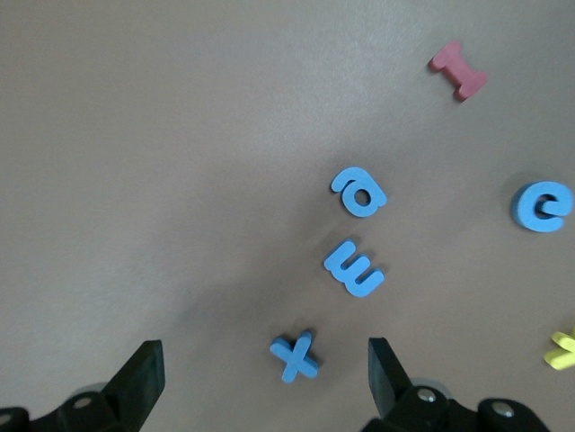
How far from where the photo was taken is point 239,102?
0.719 ft

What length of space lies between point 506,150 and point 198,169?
196 mm

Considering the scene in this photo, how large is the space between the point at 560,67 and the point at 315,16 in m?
0.149

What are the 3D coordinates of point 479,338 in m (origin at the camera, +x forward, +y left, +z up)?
(0.239, -0.132, -0.084)

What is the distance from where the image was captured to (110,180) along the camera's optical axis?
0.763ft

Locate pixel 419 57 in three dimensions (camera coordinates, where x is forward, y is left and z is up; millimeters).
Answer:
(209, -78, 97)

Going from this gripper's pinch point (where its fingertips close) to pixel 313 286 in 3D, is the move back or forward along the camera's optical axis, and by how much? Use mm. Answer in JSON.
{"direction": "forward", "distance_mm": 75}

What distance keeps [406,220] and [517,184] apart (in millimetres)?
73

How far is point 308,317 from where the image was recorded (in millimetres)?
243

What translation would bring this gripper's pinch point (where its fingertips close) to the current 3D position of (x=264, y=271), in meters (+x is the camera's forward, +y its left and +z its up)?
(0.075, 0.006, 0.023)

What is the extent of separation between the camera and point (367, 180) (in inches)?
8.57

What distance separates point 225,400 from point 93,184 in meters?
0.183

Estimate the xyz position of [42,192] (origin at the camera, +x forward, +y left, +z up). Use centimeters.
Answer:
(23.7, 17.0, 1.7)

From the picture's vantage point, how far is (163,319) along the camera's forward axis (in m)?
0.249

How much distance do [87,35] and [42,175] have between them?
0.097 meters

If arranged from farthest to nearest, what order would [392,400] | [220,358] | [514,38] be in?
[220,358]
[514,38]
[392,400]

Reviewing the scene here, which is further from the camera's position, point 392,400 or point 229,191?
point 229,191

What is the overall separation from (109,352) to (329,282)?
0.563 feet

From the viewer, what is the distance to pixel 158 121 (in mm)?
224

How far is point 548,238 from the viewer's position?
0.736 feet

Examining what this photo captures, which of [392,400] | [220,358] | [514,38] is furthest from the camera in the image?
[220,358]

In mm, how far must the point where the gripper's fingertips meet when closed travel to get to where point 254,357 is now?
98

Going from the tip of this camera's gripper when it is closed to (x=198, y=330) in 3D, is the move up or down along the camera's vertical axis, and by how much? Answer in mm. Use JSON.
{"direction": "down", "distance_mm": 22}

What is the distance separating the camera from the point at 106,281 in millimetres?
246

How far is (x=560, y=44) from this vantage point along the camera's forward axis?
0.667ft

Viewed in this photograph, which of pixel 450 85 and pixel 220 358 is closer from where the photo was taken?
pixel 450 85

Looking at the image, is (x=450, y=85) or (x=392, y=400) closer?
(x=392, y=400)
